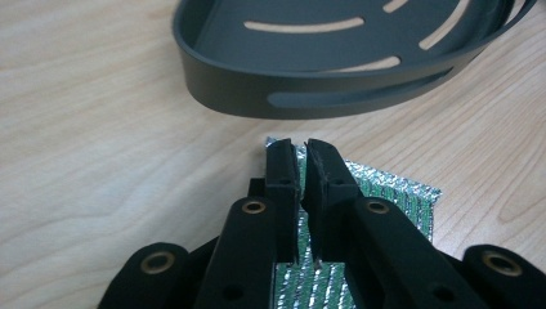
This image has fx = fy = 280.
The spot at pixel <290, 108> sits 154 mm from the camera.
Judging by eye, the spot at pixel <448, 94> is 185 mm from the camera.
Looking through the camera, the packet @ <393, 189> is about 141 mm away.
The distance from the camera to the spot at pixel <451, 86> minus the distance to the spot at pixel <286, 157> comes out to 91 mm.
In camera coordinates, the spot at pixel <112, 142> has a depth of 147 mm.
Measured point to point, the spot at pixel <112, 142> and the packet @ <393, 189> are 148 mm apart.
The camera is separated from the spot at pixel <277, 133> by 160 mm.
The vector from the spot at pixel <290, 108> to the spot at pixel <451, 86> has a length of 118 mm.
